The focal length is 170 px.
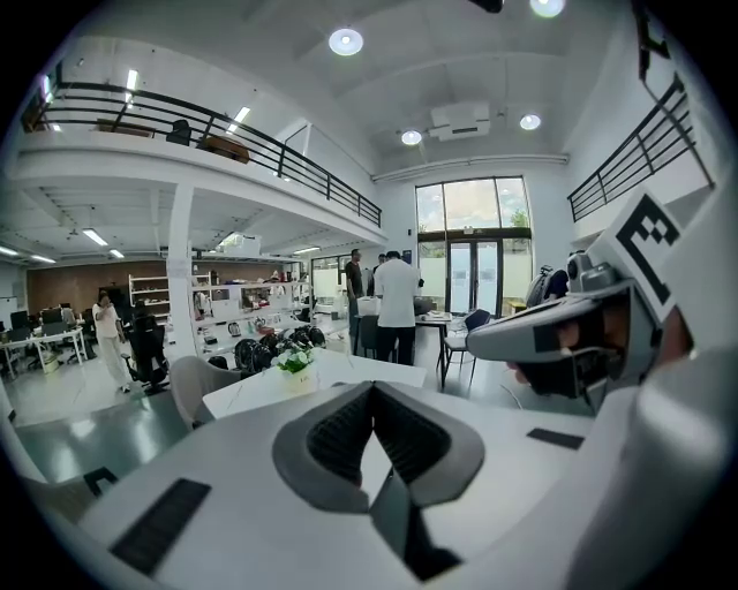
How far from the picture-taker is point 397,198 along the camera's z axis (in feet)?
17.092

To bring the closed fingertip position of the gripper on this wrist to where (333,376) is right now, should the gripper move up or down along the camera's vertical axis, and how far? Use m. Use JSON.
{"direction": "down", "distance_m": 0.307}

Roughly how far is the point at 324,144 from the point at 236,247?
337.4cm

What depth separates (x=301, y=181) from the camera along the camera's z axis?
2.838 m

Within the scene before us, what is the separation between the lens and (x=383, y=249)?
550.7 cm

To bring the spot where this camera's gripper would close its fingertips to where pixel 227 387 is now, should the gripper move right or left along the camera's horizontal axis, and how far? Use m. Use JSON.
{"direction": "left", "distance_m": 0.589}

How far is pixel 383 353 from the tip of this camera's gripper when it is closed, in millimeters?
1623

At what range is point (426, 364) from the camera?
2.351 metres

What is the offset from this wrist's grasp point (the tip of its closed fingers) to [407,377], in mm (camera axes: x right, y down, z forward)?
(160, 307, 612)

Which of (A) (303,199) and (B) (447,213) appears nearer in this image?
(A) (303,199)

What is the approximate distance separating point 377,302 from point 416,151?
547.8 cm

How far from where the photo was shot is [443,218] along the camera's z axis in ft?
15.603

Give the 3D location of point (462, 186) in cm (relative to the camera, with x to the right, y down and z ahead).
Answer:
(280.2, -330.9, 437.0)

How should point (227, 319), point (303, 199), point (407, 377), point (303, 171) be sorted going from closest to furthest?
point (407, 377)
point (227, 319)
point (303, 199)
point (303, 171)

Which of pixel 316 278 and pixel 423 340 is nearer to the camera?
pixel 423 340

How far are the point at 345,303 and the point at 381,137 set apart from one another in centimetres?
534.5

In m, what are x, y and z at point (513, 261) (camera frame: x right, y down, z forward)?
(4.015, -0.978, 4.013)

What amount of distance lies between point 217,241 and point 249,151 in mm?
2614

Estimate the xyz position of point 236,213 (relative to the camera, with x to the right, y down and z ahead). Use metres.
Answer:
(-2.563, -1.595, 2.716)

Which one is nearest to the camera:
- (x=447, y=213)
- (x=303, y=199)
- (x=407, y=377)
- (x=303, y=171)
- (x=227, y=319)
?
(x=407, y=377)

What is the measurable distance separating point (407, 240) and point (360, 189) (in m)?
2.092

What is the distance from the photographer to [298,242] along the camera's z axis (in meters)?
5.115

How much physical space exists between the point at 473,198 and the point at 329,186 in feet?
13.278

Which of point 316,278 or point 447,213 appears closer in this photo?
point 447,213

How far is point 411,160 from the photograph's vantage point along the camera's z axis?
4626 mm

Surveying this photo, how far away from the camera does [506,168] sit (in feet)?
11.742

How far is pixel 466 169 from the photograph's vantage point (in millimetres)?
4136
